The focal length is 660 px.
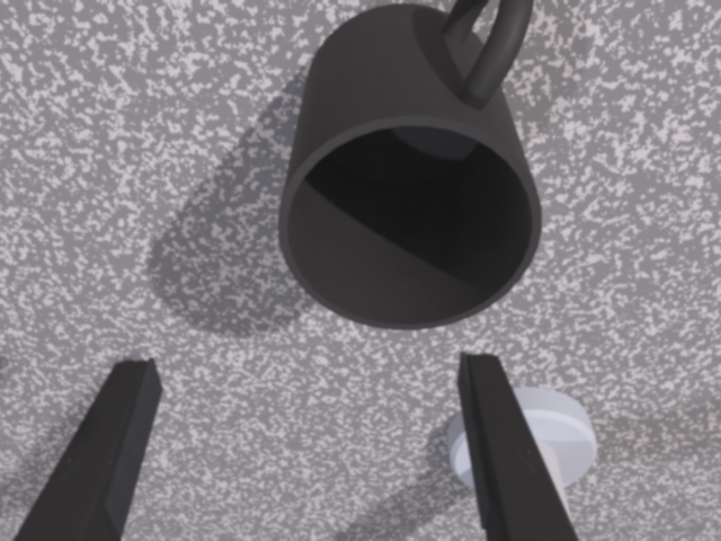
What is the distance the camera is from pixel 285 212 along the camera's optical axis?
0.205 m

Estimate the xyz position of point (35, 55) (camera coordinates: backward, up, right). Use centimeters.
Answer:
(-27.6, 8.9, -13.5)

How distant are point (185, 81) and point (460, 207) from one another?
0.419 feet

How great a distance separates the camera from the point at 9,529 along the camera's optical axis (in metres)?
0.517

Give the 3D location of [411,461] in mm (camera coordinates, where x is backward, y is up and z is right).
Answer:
(-449, -129, 35)

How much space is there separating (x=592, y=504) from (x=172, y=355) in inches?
12.29

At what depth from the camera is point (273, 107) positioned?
0.288m

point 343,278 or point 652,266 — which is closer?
point 343,278

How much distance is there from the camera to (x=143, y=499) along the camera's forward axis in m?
0.486

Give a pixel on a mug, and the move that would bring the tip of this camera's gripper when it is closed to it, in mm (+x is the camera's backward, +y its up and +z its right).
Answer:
[410,188], offset (-169, 57, 33)

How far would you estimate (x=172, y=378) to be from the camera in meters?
0.401

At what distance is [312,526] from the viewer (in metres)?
0.504

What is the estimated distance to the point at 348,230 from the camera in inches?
10.53

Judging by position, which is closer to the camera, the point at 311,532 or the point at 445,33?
the point at 445,33

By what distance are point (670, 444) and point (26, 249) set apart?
1.320 feet

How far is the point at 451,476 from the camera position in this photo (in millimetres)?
459

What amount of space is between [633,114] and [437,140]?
84 millimetres

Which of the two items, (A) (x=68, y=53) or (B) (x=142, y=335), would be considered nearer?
(A) (x=68, y=53)
